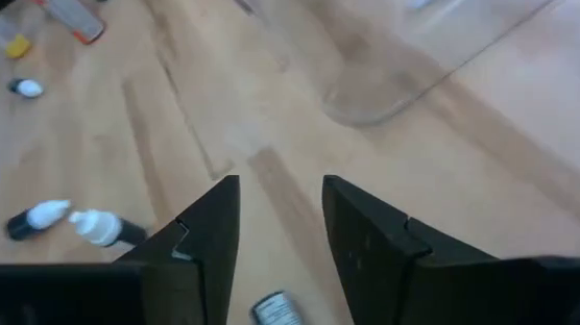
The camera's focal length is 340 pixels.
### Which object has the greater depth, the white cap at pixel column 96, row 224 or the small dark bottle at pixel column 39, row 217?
the small dark bottle

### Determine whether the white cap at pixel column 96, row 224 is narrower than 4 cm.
yep

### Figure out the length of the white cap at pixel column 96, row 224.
2.7 cm

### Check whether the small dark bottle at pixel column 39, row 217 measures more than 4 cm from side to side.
nope

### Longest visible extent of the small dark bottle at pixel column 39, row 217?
4.9 cm

